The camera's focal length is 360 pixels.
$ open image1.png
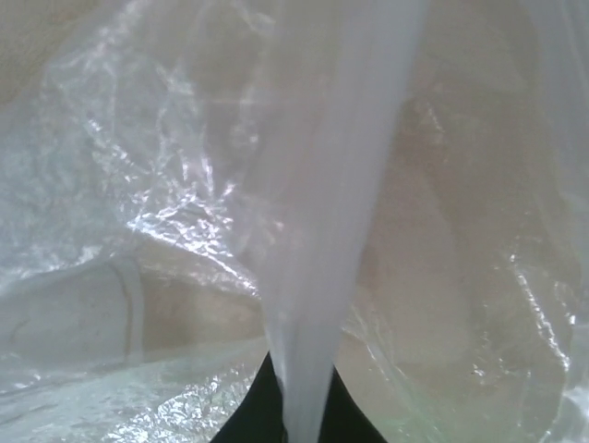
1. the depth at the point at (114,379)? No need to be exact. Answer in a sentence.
Along the camera's viewing axis, the point at (114,379) is 15 centimeters out.
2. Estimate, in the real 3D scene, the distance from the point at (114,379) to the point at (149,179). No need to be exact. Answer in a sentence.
The distance of the point at (114,379) from the point at (149,179) is about 9 centimeters.
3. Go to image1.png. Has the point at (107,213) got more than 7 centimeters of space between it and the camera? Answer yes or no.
Yes
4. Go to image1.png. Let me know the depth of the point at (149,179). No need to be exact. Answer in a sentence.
The point at (149,179) has a depth from the camera of 14 centimeters.
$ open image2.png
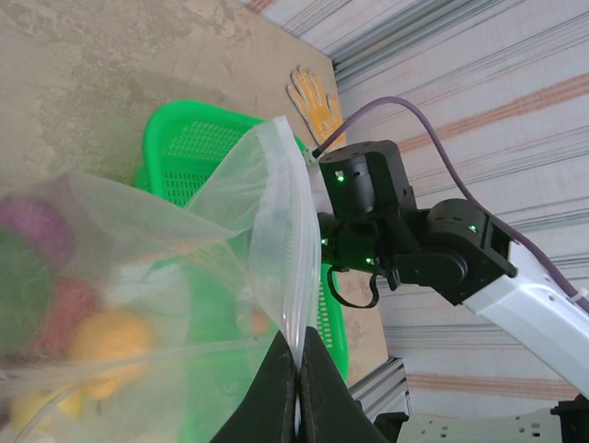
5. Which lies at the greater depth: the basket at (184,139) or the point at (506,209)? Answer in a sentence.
Comparing the basket at (184,139) with the point at (506,209), the object at greater depth is the point at (506,209).
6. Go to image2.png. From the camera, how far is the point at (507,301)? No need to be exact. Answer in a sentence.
From where the picture was taken, the point at (507,301) is about 28 centimeters away.
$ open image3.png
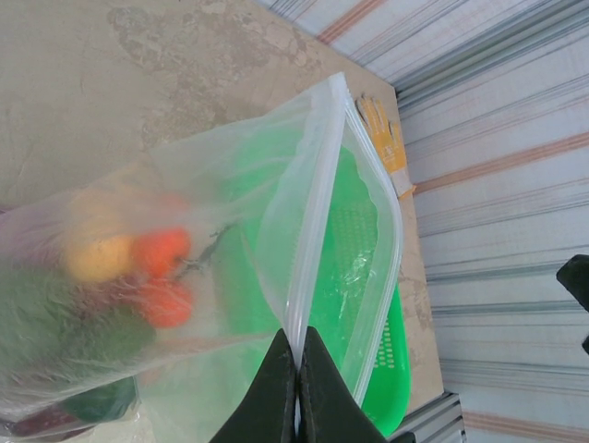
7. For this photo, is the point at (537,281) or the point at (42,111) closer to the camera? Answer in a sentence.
Of the point at (537,281) and the point at (42,111), the shallower in depth is the point at (42,111).
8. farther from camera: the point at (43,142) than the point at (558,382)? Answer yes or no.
No
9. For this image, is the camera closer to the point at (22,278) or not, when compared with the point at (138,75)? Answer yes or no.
Yes
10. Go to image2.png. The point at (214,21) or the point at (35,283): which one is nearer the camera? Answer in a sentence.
When the point at (214,21) and the point at (35,283) are compared by distance to the camera, the closer is the point at (35,283).
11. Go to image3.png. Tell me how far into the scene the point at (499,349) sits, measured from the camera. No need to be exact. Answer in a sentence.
The depth of the point at (499,349) is 74 centimeters.
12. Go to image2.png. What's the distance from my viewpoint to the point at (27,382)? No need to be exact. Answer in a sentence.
The point at (27,382) sits 28 centimeters from the camera.
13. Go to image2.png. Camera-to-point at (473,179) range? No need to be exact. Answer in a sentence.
The point at (473,179) sits 74 centimeters from the camera.
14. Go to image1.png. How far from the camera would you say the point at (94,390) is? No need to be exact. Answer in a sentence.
The distance between the lens and the point at (94,390) is 15 centimeters.
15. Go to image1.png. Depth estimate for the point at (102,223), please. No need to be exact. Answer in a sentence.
The scene depth at the point at (102,223) is 14 centimeters.
